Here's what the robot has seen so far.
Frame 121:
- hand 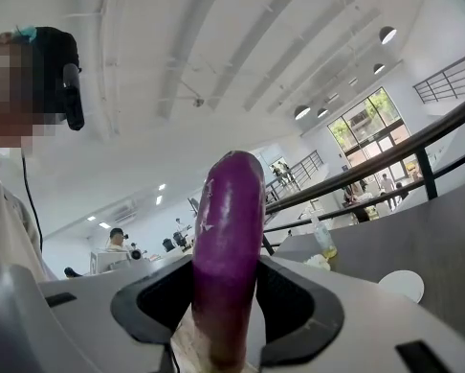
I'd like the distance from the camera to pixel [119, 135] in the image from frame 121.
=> 226 cm.
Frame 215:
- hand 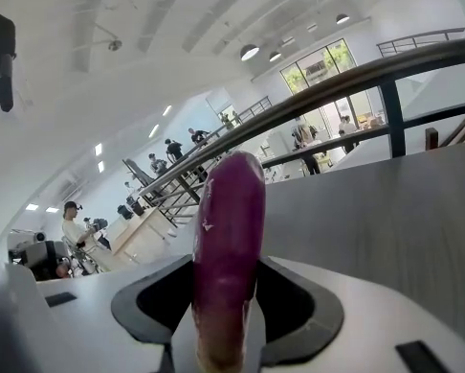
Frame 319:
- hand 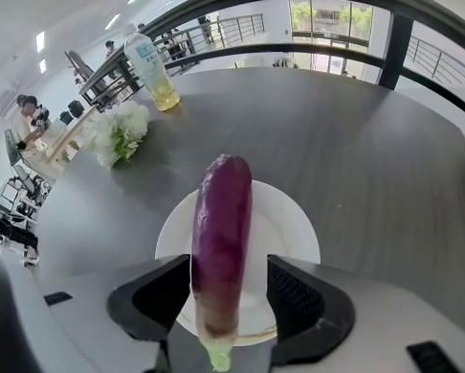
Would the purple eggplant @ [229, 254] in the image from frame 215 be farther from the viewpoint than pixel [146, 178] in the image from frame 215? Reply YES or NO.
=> NO.
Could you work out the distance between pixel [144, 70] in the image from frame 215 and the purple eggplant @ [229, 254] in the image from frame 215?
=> 396 cm.
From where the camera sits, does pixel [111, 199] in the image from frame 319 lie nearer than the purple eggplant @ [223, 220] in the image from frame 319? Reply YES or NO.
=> NO.
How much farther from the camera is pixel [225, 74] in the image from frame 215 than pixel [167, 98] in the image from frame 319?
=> 390 cm.
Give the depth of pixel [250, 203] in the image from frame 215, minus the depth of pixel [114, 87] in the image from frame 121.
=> -135 cm.
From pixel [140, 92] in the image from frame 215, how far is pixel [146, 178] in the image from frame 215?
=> 184 cm.
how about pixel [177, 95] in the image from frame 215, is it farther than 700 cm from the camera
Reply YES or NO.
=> NO.
